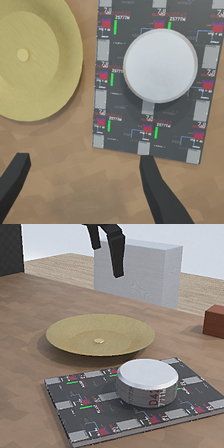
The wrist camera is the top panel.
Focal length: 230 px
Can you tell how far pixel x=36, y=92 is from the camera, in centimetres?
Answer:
Approximately 35.2 cm.
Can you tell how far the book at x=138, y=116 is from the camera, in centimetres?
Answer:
Approximately 31.8 cm.
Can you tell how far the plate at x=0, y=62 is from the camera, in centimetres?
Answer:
Approximately 35.6 cm.
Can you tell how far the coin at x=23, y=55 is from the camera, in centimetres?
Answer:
Approximately 34.1 cm.
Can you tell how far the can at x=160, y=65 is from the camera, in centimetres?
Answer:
Approximately 26.1 cm.
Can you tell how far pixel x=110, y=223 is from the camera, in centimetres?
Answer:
Approximately 38.6 cm.
